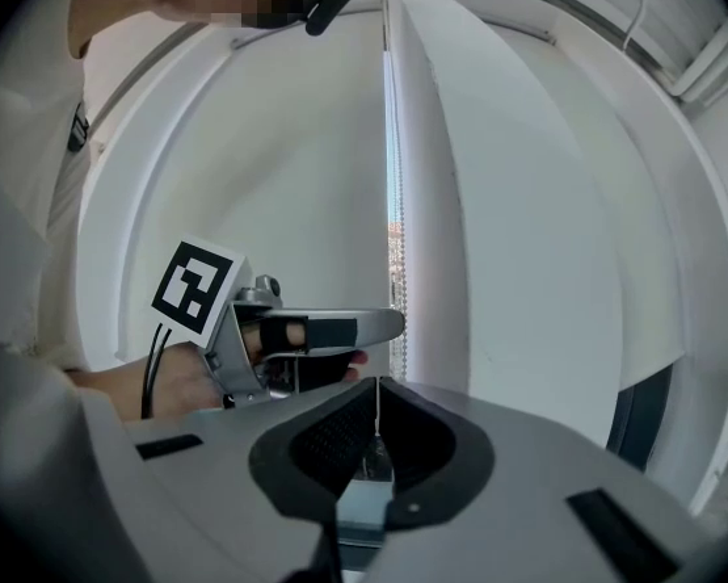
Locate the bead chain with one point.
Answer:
(377, 401)

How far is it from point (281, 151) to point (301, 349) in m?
0.361

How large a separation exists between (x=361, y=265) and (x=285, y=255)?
118mm

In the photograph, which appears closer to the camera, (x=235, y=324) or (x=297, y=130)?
(x=235, y=324)

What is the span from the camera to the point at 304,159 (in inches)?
11.78

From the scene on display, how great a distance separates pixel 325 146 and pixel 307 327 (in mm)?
320

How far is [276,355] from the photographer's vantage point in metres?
0.148

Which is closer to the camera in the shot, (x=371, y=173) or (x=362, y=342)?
(x=362, y=342)

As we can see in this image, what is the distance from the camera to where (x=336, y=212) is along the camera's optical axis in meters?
0.281

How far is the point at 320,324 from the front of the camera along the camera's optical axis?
148 mm

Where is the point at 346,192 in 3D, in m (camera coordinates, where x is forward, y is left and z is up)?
(0.282, 0.028, 0.152)

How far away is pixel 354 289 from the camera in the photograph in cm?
26.7

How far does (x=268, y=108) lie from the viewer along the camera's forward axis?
33.3cm

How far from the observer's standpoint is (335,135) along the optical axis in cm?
29.6

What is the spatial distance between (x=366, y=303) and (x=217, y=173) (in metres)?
0.418

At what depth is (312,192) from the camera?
29.0cm

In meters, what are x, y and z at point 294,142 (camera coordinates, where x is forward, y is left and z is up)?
(0.308, 0.137, 0.277)

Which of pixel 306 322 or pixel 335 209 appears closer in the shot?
pixel 306 322
